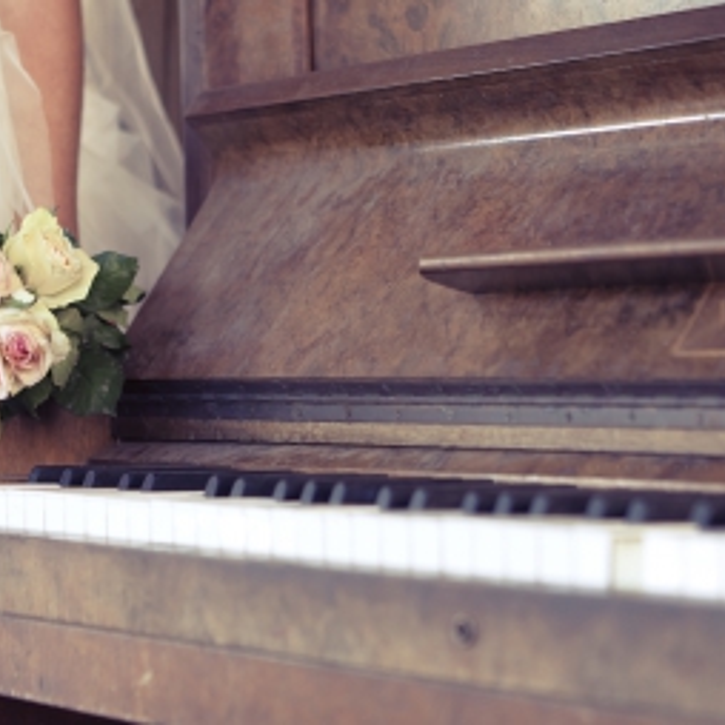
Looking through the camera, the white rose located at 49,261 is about 6 ft away.
